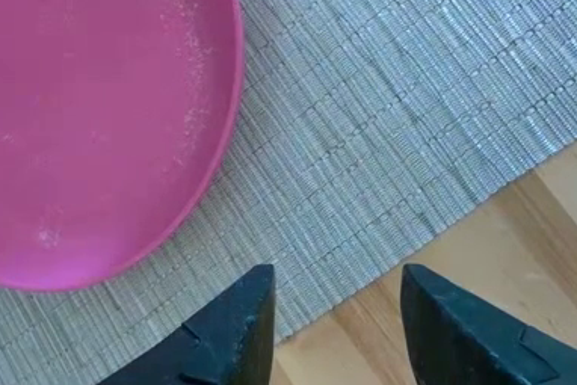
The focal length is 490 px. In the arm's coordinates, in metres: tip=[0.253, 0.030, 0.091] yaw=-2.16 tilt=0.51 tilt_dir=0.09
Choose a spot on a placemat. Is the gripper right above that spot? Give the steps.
Placemat: at (450, 50)
Spot straight below the gripper: (406, 260)
Offset right in the image ≈ 0.018 m
Offset up in the image ≈ 0.083 m
Image right, in the arm's axes = (cos(yaw), sin(yaw)) = (cos(-2.16), sin(-2.16)) = (-0.556, -0.831)
Image up, in the arm's axes = (-sin(yaw), cos(yaw)) = (0.831, -0.556)
Move = offset right × image right + offset up × image up = 0.018 × (-0.556, -0.831) + 0.083 × (0.831, -0.556) = (0.059, -0.061) m
Goal = tip + move = (0.253, 0.030) + (0.059, -0.061) = (0.312, -0.031) m
Distance to move = √(0.059² + (-0.061)²) = 0.085 m
Lined up (within 0.02 m)? 0.085 ≥ 0.02, so no
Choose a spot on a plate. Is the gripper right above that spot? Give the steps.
Plate: at (61, 53)
Spot straight below the gripper: (406, 260)
Offset right in the image ≈ -0.161 m
Offset up in the image ≈ 0.095 m
Image right, in the arm's axes = (cos(yaw), sin(yaw)) = (cos(-2.16), sin(-2.16)) = (-0.556, -0.831)
Image up, in the arm's axes = (-sin(yaw), cos(yaw)) = (0.831, -0.556)
Move = offset right × image right + offset up × image up = -0.161 × (-0.556, -0.831) + 0.095 × (0.831, -0.556) = (0.168, 0.081) m
Goal = tip + move = (0.253, 0.030) + (0.168, 0.081) = (0.421, 0.111) m
Distance to move = √(0.168² + 0.081²) = 0.187 m
Lined up (within 0.02 m)? 0.187 ≥ 0.02, so no
